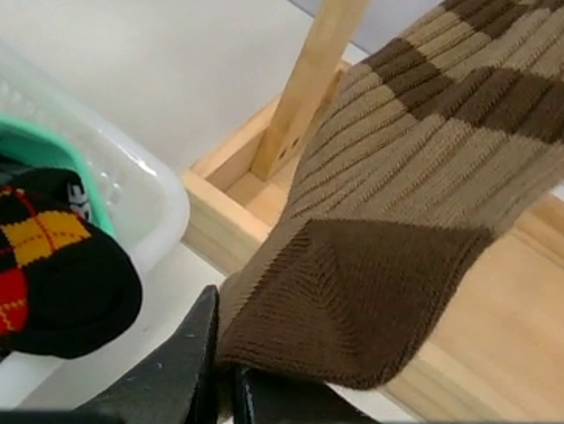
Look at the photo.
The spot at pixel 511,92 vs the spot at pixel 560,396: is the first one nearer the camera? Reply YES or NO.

YES.

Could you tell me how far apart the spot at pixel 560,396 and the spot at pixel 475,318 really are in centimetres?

7.8 centimetres.

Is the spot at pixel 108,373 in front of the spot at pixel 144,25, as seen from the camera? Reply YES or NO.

YES.

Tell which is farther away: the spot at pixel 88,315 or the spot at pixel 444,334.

The spot at pixel 444,334.

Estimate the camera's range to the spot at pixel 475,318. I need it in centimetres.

47.7 centimetres.

